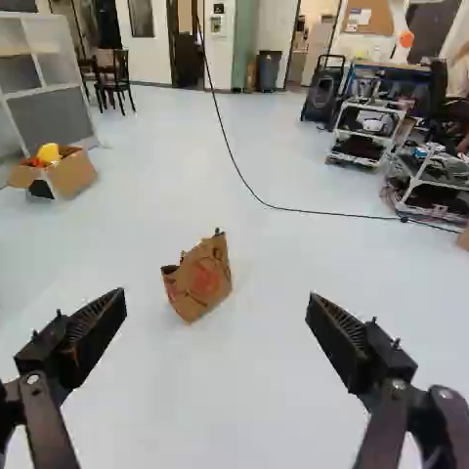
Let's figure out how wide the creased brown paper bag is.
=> around 0.35 meters
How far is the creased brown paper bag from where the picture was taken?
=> around 1.08 meters
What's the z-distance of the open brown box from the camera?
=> around 1.90 meters
